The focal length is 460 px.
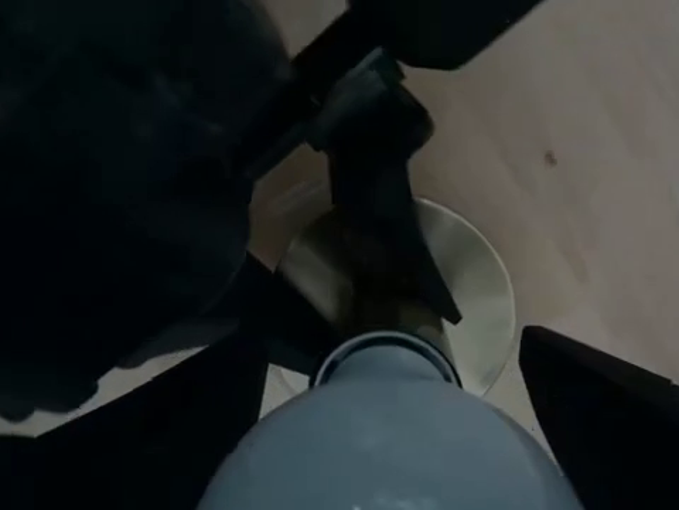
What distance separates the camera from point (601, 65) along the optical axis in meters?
0.17

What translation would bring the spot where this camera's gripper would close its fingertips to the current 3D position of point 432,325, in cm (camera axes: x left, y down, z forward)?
(-1.6, 0.3, 3.5)

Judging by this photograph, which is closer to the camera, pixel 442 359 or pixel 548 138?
pixel 442 359

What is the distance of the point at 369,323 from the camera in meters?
0.13

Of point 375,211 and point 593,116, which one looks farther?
point 593,116

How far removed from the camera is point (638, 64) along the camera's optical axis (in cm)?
17.2

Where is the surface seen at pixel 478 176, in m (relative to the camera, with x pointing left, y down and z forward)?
(-0.057, -0.032, 0.187)

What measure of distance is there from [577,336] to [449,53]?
149 mm

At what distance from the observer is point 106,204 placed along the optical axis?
0.06 m

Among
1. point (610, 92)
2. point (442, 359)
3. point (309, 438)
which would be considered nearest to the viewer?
point (309, 438)

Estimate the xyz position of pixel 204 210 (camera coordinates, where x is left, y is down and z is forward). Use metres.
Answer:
(0.018, -0.006, 0.062)

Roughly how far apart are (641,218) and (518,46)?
0.281ft

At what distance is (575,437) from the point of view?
0.280ft

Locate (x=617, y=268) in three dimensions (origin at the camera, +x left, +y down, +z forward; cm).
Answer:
(-11.6, 0.6, 18.7)

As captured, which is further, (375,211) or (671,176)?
(671,176)

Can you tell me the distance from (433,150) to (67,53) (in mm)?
156

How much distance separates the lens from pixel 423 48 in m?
0.09

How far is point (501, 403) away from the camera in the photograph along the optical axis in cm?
20.1

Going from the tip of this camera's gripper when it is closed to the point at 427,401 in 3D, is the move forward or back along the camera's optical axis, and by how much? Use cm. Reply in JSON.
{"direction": "back", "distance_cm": 3.8}

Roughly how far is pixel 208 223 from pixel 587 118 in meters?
0.17

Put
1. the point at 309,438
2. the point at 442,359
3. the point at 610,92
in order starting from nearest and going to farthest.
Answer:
the point at 309,438, the point at 442,359, the point at 610,92

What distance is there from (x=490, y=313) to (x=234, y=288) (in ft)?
0.36

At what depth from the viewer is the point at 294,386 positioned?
0.696 feet

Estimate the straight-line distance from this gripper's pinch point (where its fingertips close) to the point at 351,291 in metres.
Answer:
0.08

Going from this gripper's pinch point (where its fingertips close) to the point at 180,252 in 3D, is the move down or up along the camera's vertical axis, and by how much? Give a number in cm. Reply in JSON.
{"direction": "up", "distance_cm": 1.9}

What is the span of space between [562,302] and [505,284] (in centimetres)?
2.5

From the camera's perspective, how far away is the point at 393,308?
0.480 feet
